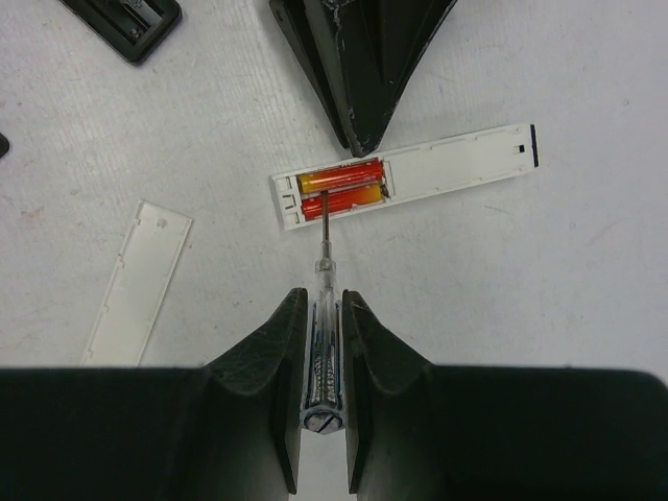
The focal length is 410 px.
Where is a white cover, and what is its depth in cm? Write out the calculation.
Pixel: (136, 282)
Opposite edges: (110, 281), (161, 300)
Apparent size = sqrt((161 - 110)^2 + (300 - 281)^2) = 54 px
Physical size ≈ 2.9 cm
Depth = focal length * physical size / apparent size = 410 * 2.9 / 54 = 22.0 cm
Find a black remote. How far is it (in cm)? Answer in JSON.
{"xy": [125, 21], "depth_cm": 19.3}
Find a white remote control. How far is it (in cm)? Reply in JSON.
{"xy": [459, 167], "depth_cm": 24.8}
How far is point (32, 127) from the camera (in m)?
0.200
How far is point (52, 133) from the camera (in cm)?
20.3
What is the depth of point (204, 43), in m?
0.208
